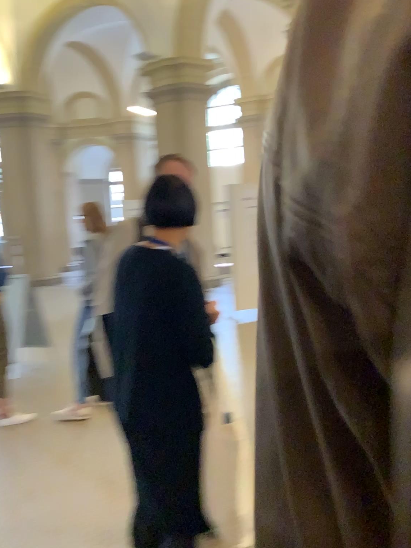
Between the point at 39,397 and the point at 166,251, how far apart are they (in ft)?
11.8

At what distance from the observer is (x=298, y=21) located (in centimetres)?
20

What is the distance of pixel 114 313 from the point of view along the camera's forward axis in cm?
193

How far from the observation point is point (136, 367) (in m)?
1.84

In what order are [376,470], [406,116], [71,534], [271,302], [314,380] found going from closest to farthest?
[406,116] → [376,470] → [314,380] → [271,302] → [71,534]

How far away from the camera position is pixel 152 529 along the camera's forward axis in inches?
77.4

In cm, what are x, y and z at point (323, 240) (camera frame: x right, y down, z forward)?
(4, -1, 19)

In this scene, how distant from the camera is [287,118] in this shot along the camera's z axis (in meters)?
0.19

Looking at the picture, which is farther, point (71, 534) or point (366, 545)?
point (71, 534)

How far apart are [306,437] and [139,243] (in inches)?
67.7

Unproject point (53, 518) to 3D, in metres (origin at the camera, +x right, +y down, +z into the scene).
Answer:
(-0.77, 1.24, 2.89)

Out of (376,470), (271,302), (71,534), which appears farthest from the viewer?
(71,534)

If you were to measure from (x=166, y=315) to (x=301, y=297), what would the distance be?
1.59 m

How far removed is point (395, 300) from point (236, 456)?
1.76 meters

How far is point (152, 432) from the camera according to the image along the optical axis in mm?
1847

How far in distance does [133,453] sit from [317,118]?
188cm

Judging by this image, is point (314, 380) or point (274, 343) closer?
point (314, 380)

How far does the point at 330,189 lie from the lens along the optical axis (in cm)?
20

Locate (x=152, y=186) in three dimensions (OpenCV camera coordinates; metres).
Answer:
(-0.17, -0.29, 1.92)

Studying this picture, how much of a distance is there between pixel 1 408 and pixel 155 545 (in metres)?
2.84

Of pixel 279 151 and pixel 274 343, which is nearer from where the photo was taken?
pixel 279 151

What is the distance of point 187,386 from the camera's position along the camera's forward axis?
1.84 metres

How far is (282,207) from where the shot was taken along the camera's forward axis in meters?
0.18
